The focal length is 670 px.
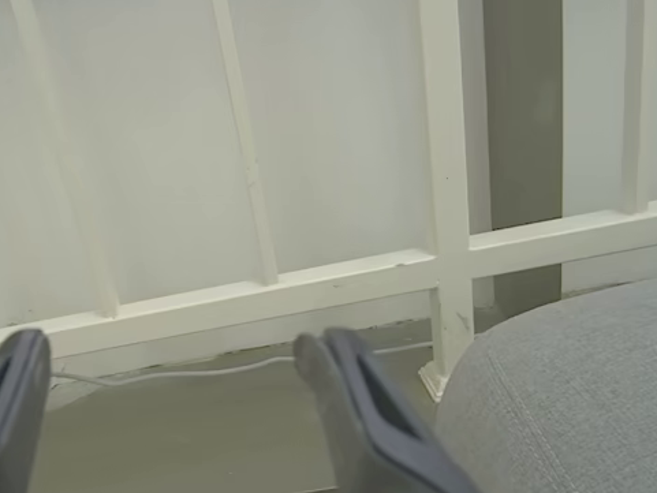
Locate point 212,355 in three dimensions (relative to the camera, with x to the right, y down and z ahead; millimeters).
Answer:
(-181, 176, 1057)

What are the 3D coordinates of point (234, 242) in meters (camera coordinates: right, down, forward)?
(-0.145, -0.007, 1.052)

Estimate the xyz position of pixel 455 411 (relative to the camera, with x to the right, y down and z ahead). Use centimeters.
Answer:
(8.9, 11.8, 50.2)

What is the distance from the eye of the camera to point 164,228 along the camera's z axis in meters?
1.022

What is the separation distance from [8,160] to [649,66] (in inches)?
32.03

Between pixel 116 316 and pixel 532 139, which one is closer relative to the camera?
pixel 116 316

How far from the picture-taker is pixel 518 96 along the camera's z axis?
1031mm

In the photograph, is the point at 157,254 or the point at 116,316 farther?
the point at 157,254

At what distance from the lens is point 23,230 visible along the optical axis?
0.975 metres

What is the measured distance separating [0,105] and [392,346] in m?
0.669

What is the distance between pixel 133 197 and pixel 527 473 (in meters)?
0.748

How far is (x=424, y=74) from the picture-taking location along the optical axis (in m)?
0.751

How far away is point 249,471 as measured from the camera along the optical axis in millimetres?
770

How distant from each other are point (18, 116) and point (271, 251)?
454mm

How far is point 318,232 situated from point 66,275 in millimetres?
411

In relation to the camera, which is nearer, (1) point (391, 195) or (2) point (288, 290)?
(2) point (288, 290)

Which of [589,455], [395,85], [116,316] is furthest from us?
[395,85]

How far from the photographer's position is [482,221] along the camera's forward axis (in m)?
1.118

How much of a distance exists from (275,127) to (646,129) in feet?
1.502

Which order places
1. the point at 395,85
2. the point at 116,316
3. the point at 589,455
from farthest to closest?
the point at 395,85
the point at 116,316
the point at 589,455

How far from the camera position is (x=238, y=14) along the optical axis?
0.949 metres

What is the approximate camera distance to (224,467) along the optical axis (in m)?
0.778

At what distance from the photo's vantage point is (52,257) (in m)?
1.000
